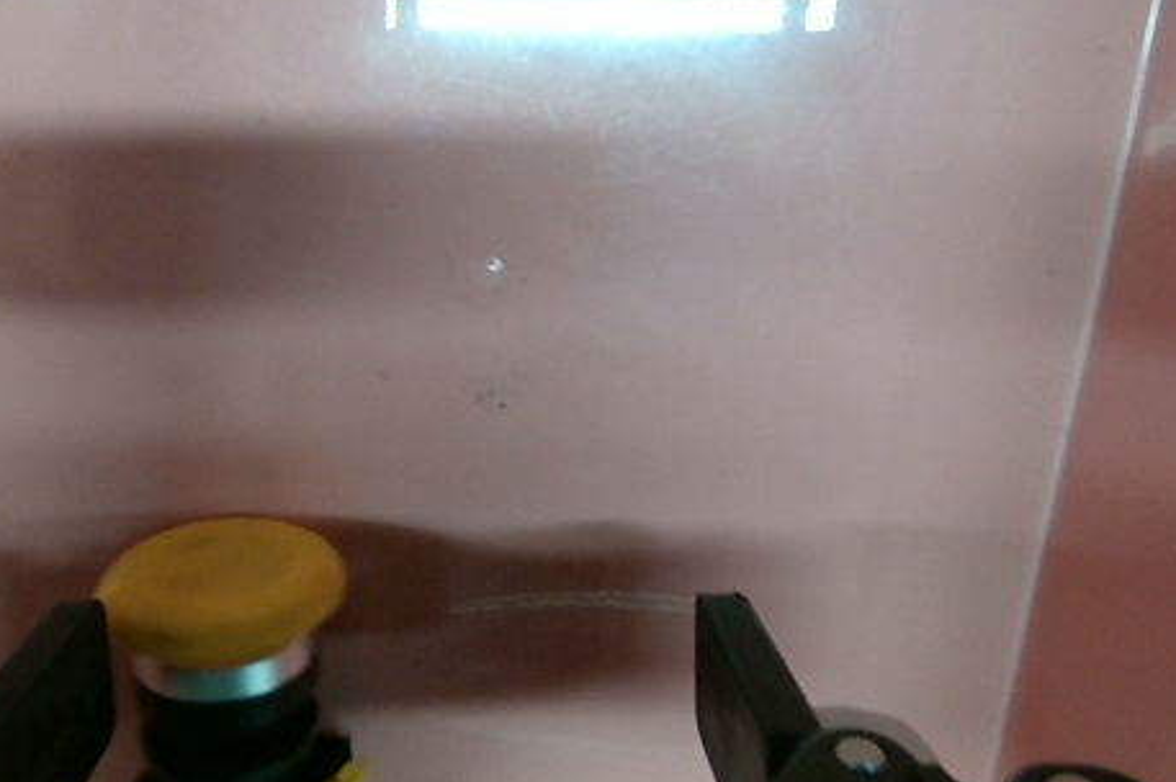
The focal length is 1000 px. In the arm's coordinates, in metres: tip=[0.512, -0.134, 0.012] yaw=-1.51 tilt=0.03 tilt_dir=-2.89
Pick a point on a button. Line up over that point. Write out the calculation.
Button: at (227, 634)
Going straight down, the gripper lands at: (410, 577)
Error right in the image ≈ -0.024 m
Error up in the image ≈ 0.010 m (measured in the arm's xy plane; from this camera angle, the point appears below the landing spot)
Image right, in the arm's axes = (cos(yaw), sin(yaw)) = (cos(-1.51), sin(-1.51)) = (0.061, -0.998)
Image up, in the arm's axes = (-sin(yaw), cos(yaw)) = (0.998, 0.061)
Move = error right · image right + error up · image up = -0.024 · (0.061, -0.998) + 0.010 · (0.998, 0.061) = (0.009, 0.025) m
Goal = tip + move = (0.512, -0.134) + (0.009, 0.025) = (0.521, -0.109) m
Length of the move = √(0.009² + 0.025²) = 0.027 m
Lined up already (within 0.02 m)? 0.027 ≥ 0.02, so no
